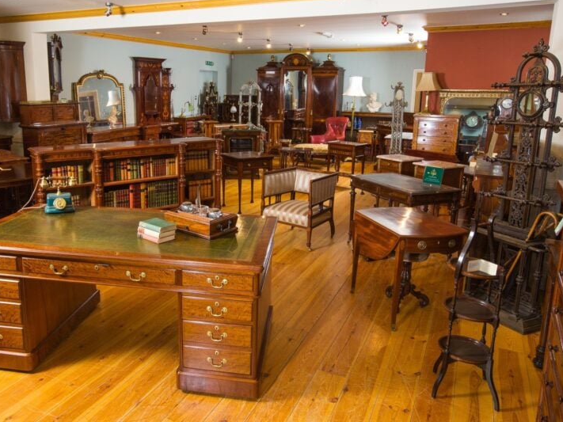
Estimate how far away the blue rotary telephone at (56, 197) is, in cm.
347.1
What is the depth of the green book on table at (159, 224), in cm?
290.2
